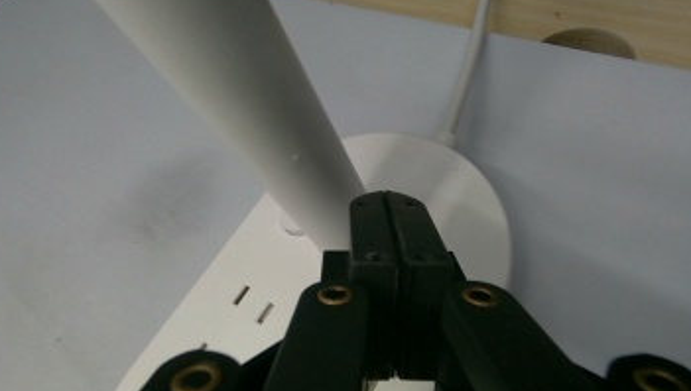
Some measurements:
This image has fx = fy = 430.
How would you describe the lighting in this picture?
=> Dim, with soft shadows
Quick one: depth of the spot at (x=666, y=283)?
=> 5.5 inches
Quick sanity check: the stem seen at (x=219, y=67) more than 1 inch out from the camera?
=> Yes
Who's closer to the camera, the spot at (x=627, y=348) or the spot at (x=603, y=67)?
=> The spot at (x=627, y=348)
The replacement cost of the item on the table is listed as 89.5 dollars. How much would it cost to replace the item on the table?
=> Replacing it would cost 89.5 dollars.
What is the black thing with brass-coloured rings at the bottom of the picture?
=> It is a gripper with its two fingers closed together.
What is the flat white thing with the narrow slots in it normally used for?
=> It is normally used for plugging in electrical devices to give them power.
I want to know how far the spot at (x=666, y=283) is from the stem seen at (x=219, y=67).
=> 6.0 inches
